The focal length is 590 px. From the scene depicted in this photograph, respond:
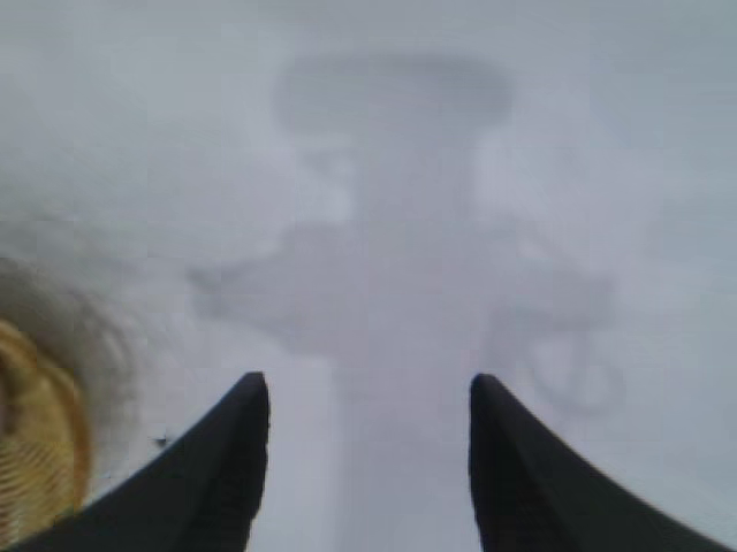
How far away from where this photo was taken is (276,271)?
0.234 metres

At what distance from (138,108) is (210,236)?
0.054 metres

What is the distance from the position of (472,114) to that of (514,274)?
0.207 ft

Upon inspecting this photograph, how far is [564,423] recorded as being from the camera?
240 millimetres

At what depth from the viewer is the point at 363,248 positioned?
0.231 meters

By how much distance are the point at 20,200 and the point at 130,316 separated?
0.202ft

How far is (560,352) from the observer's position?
9.23 inches

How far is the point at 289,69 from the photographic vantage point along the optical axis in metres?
0.220

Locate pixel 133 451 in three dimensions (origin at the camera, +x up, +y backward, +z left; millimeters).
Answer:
(-79, -249, 100)

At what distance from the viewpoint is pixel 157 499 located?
7.5cm

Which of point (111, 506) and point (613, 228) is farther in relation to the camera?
point (613, 228)

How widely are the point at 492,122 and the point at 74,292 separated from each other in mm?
177

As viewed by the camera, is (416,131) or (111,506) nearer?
(111,506)

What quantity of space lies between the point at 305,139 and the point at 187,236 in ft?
0.198

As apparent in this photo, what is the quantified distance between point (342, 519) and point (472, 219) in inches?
5.42

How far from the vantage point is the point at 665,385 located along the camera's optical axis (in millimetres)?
235

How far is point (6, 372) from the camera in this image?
0.229 meters

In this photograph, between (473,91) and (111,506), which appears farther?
(473,91)

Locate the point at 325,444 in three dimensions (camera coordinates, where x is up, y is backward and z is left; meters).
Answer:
(-0.075, -0.246, 0.019)

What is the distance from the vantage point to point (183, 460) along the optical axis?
8.5cm

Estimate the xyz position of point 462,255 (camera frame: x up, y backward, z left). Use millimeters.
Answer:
(3, -230, -35)
